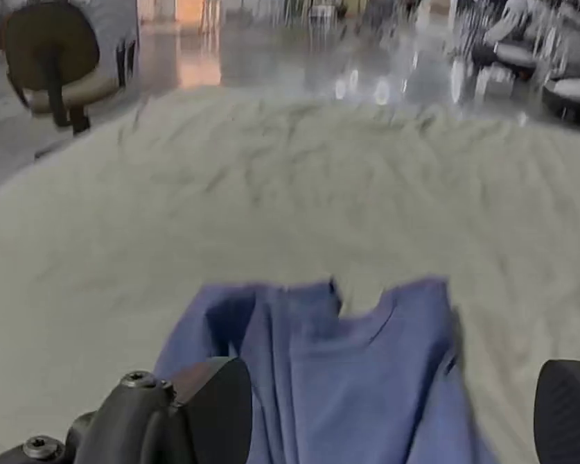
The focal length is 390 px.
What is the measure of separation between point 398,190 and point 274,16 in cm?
710.7

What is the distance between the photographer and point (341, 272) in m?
0.480

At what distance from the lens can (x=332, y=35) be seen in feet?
17.828

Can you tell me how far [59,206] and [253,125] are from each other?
46.2 centimetres

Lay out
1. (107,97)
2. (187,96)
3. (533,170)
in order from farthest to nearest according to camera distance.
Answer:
(107,97) > (187,96) > (533,170)

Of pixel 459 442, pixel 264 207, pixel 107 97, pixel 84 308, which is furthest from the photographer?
pixel 107 97

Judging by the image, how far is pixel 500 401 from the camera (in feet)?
1.023

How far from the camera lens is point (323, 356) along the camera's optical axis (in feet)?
1.162

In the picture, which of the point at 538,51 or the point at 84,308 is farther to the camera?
the point at 538,51

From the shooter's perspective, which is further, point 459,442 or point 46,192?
point 46,192

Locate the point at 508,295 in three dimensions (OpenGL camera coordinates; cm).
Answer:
(26.1, -8.4, -42.5)

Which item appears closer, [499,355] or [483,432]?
[483,432]

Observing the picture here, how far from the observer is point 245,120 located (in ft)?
3.040

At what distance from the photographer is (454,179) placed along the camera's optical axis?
0.674m

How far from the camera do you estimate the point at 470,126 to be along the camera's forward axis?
932 mm

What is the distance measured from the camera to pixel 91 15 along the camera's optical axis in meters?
1.998

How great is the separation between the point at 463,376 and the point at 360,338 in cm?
10.7

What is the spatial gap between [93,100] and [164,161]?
1010 mm

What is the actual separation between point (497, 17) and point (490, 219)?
415.9 cm

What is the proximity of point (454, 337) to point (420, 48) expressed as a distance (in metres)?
5.605

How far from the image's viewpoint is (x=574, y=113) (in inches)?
89.41

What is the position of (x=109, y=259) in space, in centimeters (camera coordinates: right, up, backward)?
(-24.6, -4.0, -51.0)

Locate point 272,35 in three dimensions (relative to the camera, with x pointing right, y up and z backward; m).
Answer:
(-0.364, 2.815, -5.318)
